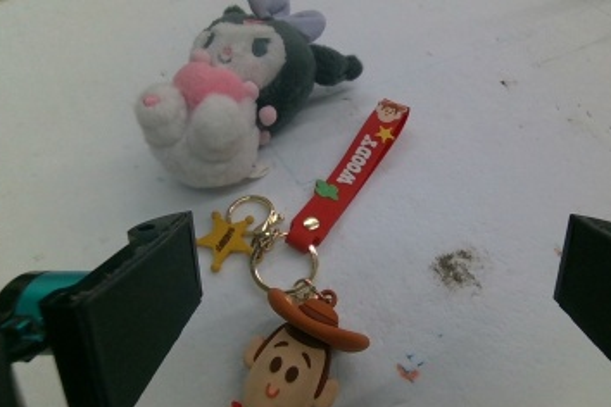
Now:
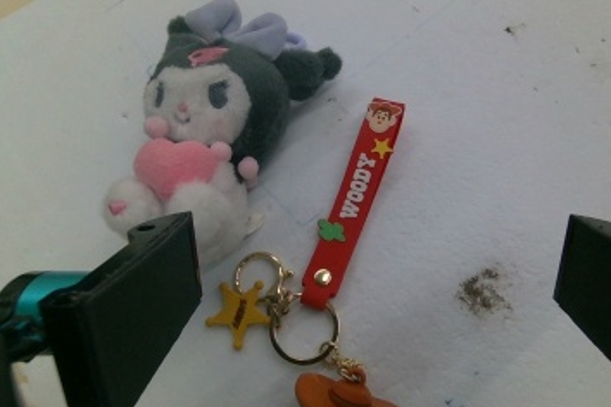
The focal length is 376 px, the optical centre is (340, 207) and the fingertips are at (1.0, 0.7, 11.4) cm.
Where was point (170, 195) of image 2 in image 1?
[199, 102]
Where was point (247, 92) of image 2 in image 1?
[285, 51]
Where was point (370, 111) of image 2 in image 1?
[379, 105]
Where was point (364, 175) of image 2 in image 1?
[365, 152]
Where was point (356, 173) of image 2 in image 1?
[358, 149]
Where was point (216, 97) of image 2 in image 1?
[258, 48]
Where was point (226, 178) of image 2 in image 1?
[249, 111]
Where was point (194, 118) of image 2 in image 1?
[235, 58]
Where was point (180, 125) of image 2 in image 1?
[221, 63]
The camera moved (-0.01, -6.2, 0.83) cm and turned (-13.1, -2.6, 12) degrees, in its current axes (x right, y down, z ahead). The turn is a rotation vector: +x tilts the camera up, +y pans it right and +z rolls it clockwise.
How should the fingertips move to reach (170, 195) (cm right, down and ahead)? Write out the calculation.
In image 1: (199, 102)
Lens distortion: small
Corrected for the turn = (199, 102) rotated by (13.1, 2.6, -12) degrees = (178, 38)
Parallax in y = 38 − 195 = -157 px
Pixels from centre = 38 − 207 = -169 px
Depth = (focal length × move down − pixels from centre × move ahead) / parallax = (376 × (-6.2) − (-169) × 0.83) / (-157) = (-2331.2 − (-140.27)) / (-157) = -2190.93 / (-157) = 14.0 cm
Right of the camera = (x − centre x) × depth / focal length = (170 − 340) × 14.0 / 376 = -6.3 cm
Down from the camera = (y − centre y) × depth / focal length = (195 − 207) × 14.0 / 376 = -0.4 cm
From the fingertips = (right, down, depth) − fingertips = (-6.3, -0.4, 14.0) − (1.0, 0.7, 11.4) = (-7.3, -1.1, 2.6) cm
Would the fingertips close on that exact spot? no
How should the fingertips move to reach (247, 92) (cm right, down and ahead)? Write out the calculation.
In image 1: (285, 51)
Lens distortion: small
Corrected for the turn = (285, 51) rotated by (13.1, 2.6, -12) degrees = (252, -44)
Parallax in y = -44 − 92 = -136 px
Pixels from centre = -44 − 207 = -251 px
Depth = (focal length × move down − pixels from centre × move ahead) / parallax = (376 × (-6.2) − (-251) × 0.83) / (-136) = (-2331.2 − (-208.33)) / (-136) = -2122.87 / (-136) = 15.6 cm
Right of the camera = (x − centre x) × depth / focal length = (247 − 340) × 15.6 / 376 = -3.9 cm
Down from the camera = (y − centre y) × depth / focal length = (92 − 207) × 15.6 / 376 = -4.8 cm
From the fingertips = (right, down, depth) − fingertips = (-3.9, -4.8, 15.6) − (1.0, 0.7, 11.4) = (-4.9, -5.5, 4.2) cm
Would the fingertips close on that exact spot? no
